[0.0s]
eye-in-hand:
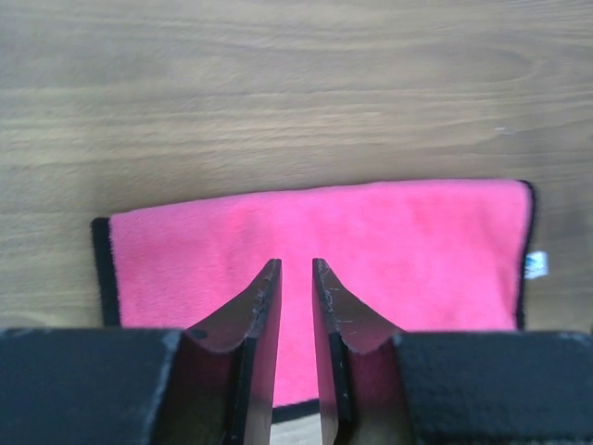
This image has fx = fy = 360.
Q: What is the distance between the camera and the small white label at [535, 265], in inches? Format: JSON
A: {"result_in": 11.7}
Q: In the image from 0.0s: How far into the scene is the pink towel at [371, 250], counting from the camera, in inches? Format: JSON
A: {"result_in": 9.8}
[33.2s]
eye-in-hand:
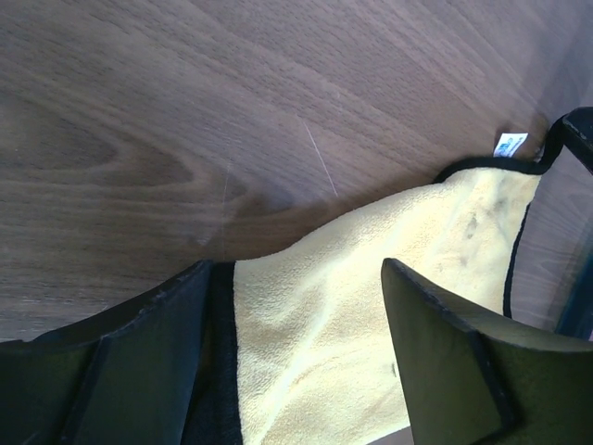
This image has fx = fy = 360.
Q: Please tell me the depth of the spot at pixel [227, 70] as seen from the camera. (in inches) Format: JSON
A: {"result_in": 5.4}
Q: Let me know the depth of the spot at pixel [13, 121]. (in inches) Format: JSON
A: {"result_in": 4.1}
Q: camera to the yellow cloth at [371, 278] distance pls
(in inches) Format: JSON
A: {"result_in": 7.9}
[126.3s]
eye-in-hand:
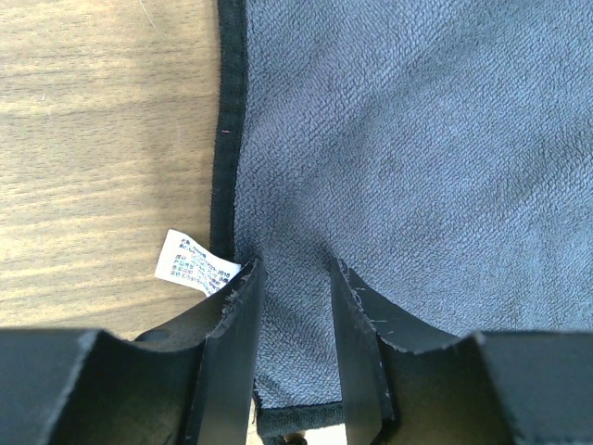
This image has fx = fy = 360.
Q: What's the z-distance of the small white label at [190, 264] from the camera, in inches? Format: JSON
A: {"result_in": 5.8}
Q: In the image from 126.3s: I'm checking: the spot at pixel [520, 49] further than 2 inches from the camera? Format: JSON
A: {"result": true}
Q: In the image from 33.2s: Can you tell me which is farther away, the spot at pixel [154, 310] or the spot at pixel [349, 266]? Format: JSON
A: {"result": "spot at pixel [349, 266]"}
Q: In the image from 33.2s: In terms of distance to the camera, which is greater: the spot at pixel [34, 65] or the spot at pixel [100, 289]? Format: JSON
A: {"result": "spot at pixel [100, 289]"}
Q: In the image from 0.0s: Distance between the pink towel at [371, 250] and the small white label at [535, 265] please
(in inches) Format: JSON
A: {"result_in": 6.1}
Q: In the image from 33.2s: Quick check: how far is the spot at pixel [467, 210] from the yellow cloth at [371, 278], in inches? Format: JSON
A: {"result_in": 3.8}
